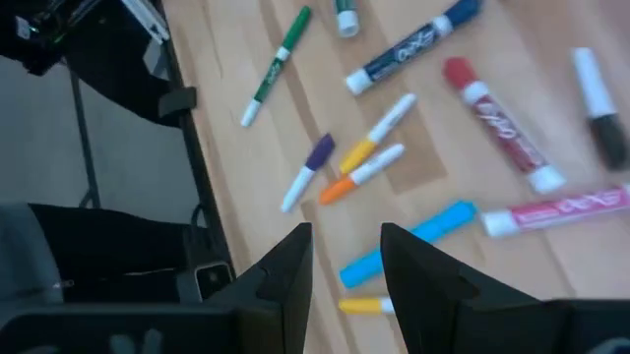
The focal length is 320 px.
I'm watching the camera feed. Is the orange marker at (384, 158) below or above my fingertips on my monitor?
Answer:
In the picture, the orange marker at (384, 158) is above the fingertips.
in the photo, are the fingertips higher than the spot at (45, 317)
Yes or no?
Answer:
Yes.
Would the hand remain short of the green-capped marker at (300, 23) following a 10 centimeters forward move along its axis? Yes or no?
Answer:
yes
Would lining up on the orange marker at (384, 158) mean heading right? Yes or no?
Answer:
yes
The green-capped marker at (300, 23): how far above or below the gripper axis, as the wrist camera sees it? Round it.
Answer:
It's 9 centimeters up.
